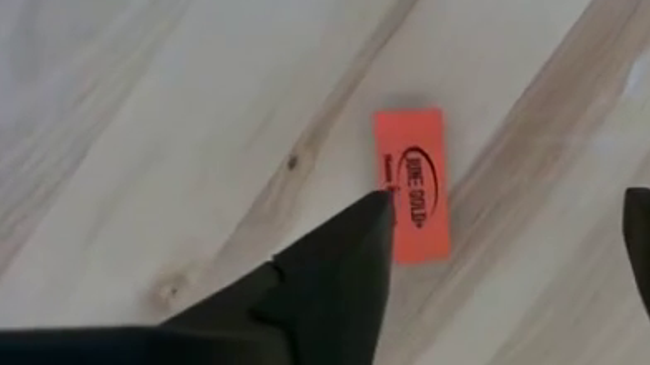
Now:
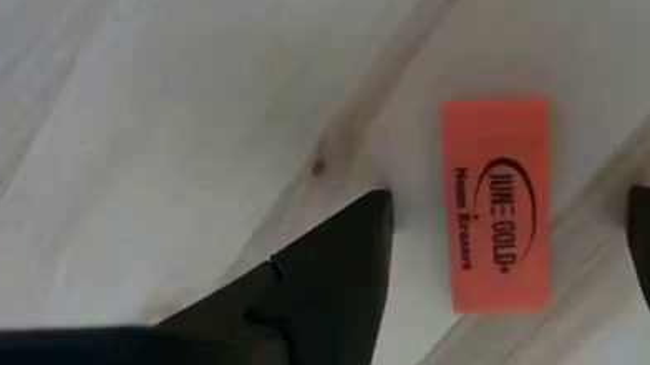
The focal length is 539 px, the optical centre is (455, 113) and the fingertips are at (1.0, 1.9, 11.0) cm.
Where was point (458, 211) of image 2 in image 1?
[387, 184]
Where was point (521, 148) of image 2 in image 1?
[425, 140]
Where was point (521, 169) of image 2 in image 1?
[426, 154]
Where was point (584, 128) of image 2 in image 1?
[465, 127]
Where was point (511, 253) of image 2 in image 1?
[422, 212]
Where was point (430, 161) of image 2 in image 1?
[368, 152]
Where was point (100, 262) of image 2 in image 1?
[124, 243]
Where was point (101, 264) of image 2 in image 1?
[125, 244]
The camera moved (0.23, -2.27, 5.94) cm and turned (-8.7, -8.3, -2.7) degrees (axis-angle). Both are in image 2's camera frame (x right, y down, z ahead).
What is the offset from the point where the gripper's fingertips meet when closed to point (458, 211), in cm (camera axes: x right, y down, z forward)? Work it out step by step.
Match in image 1: (387, 184)
Lens distortion: small
With the camera's turn undone = (387, 184) rotated by (8.7, 8.3, 2.7) degrees = (464, 100)
Parallax in y = 100 - 211 = -111 px
Pixels from centre = 100 - 113 = -13 px
Depth = (focal length · move down - pixels from centre · move ahead) / parallax = (539 · (-2.27) - (-13) · 5.94) / (-111) = (-1223.53 - (-77.22)) / (-111) = -1146.31 / (-111) = 10.3 cm
Right of the camera = (x - centre x) · depth / focal length = (458 - 455) · 10.3 / 539 = 0.1 cm
Down from the camera = (y - centre y) · depth / focal length = (211 - 113) · 10.3 / 539 = 1.9 cm
Offset = (right, down, depth) - fingertips = (0.1, 1.9, 10.3) - (1.0, 1.9, 11.0) = (-0.9, 0.0, -0.7) cm
Between the fingers? yes
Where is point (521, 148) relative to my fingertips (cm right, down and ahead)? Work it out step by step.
Match in image 1: (425, 140)
Lens distortion: small
With the camera's turn undone = (425, 140) rotated by (8.7, 8.3, 2.7) degrees = (504, 58)
Parallax in y = 58 - 148 = -90 px
Pixels from centre = 58 - 113 = -55 px
Depth = (focal length · move down - pixels from centre · move ahead) / parallax = (539 · (-2.27) - (-55) · 5.94) / (-90) = (-1223.53 - (-326.7)) / (-90) = -896.83 / (-90) = 10.0 cm
Right of the camera = (x - centre x) · depth / focal length = (521 - 455) · 10.0 / 539 = 1.2 cm
Down from the camera = (y - centre y) · depth / focal length = (148 - 113) · 10.0 / 539 = 0.6 cm
Offset = (right, down, depth) - fingertips = (1.2, 0.6, 10.0) - (1.0, 1.9, 11.0) = (0.2, -1.3, -1.0) cm
Between the fingers? maybe
